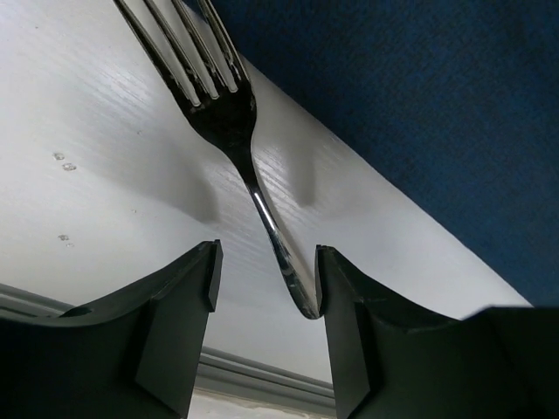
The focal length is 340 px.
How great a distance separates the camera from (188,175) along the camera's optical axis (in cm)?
14.0

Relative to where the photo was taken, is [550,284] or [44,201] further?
[550,284]

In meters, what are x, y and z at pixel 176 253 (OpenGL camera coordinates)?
(-0.050, -0.020, -0.167)

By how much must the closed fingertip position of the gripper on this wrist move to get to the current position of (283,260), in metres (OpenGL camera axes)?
(0.008, -0.008, -0.027)

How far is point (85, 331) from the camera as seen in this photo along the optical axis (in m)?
0.054

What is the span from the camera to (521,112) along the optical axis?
138 mm

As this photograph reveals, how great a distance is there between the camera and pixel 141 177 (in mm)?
138

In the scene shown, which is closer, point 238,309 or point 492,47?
point 492,47

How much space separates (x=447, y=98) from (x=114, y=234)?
5.93 inches

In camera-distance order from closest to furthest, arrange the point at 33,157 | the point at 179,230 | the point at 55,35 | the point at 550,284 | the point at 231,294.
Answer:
1. the point at 55,35
2. the point at 33,157
3. the point at 179,230
4. the point at 231,294
5. the point at 550,284

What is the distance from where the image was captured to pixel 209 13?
3.94 inches

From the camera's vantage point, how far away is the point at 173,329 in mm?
95

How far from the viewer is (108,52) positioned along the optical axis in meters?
0.108

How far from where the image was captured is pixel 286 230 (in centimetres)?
16.7

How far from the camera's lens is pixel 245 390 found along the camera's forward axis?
0.891ft

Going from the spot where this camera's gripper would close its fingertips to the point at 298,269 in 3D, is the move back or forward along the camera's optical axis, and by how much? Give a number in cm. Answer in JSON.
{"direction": "forward", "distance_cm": 3.5}

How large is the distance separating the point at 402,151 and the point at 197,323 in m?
0.105

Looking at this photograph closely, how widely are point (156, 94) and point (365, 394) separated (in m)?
0.110

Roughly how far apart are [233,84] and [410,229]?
0.379 ft

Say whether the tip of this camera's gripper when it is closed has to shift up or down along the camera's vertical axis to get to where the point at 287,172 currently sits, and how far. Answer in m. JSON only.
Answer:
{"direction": "up", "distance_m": 0.034}

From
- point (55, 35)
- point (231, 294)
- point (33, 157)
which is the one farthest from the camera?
point (231, 294)

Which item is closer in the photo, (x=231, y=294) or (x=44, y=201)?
(x=44, y=201)

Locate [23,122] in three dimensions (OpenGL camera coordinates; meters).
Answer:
(-0.089, 0.031, -0.118)

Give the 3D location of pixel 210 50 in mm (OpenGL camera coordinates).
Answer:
(-22, 52, -109)

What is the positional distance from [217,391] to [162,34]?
0.245 m

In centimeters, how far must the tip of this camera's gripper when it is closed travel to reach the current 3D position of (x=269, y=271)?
3.8

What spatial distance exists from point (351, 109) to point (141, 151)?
81 mm
